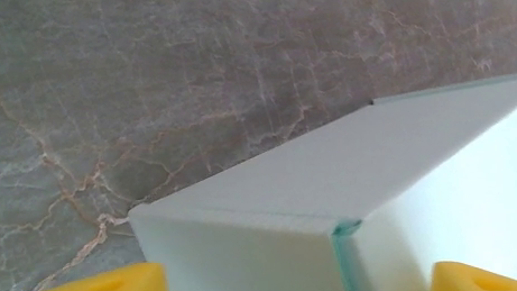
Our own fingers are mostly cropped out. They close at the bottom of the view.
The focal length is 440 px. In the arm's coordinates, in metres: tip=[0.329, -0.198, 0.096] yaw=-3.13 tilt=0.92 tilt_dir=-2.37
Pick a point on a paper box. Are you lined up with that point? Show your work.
Paper box: pixel (301, 251)
Going straight down, the gripper lands at: (295, 283)
Gap right in the picture: about -0.001 m
Gap up in the picture: about 0.007 m
Picture right, in the arm's axes = (cos(yaw), sin(yaw)) = (cos(-3.13), sin(-3.13)) = (-1.000, -0.012)
Picture up, in the arm's axes = (-sin(yaw), cos(yaw)) = (0.012, -1.000)
Move = gap right * picture right + gap up * picture up = -0.001 * (-1.000, -0.012) + 0.007 * (0.012, -1.000) = (0.001, -0.007) m
Goal = tip + move = (0.329, -0.198) + (0.001, -0.007) = (0.330, -0.205) m
Distance to move = sqrt(0.001^2 + (-0.007)^2) = 0.007 m
Lined up (within 0.02 m)? 0.007 < 0.02, so yes
